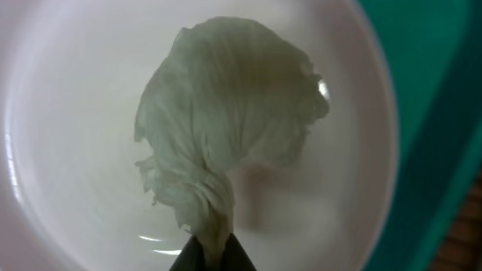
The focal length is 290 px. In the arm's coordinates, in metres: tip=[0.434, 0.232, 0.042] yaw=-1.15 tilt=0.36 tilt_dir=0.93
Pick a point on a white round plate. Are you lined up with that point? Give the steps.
White round plate: pixel (49, 145)
Spot straight below the gripper: (225, 216)
Gap right in the picture: about -0.085 m
Gap up in the picture: about 0.029 m
Picture right, in the arm's axes = (cos(yaw), sin(yaw)) = (cos(-1.15), sin(-1.15)) = (0.408, -0.913)
Picture up, in the arm's axes = (-sin(yaw), cos(yaw)) = (0.913, 0.408)
Move = gap right * picture right + gap up * picture up = -0.085 * (0.408, -0.913) + 0.029 * (0.913, 0.408) = (-0.008, 0.089) m
Goal = tip + move = (0.434, 0.232) + (-0.008, 0.089) = (0.426, 0.321) m
Distance to move = sqrt((-0.008)^2 + 0.089^2) = 0.089 m
Lined up (within 0.02 m)? 0.089 >= 0.02, so no
